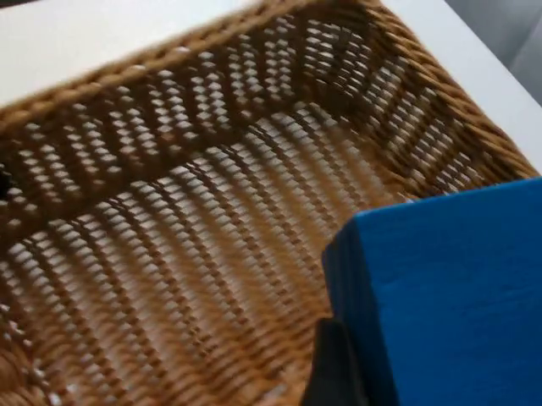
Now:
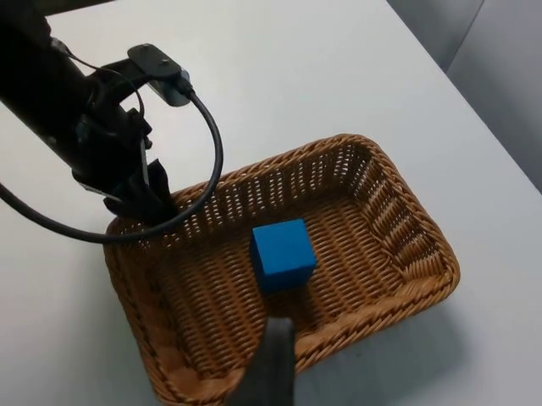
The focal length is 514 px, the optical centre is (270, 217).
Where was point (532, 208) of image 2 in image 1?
out of view
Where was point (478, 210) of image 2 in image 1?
out of view
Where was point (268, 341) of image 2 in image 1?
on the gripper
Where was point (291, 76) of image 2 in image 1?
hidden
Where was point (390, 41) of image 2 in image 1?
[442, 33]
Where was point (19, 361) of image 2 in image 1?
out of view
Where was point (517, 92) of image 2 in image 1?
out of view
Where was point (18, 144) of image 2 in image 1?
out of view
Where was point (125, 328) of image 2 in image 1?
out of view
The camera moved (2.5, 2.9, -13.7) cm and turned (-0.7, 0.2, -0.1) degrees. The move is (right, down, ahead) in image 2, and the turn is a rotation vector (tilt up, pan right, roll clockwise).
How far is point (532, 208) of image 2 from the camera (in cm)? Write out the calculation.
Match in image 1: out of view, so can't triangulate
Depth ≈ 61.7 cm
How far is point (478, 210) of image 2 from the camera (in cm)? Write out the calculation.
Match in image 1: out of view, so can't triangulate
Depth ≈ 60.6 cm
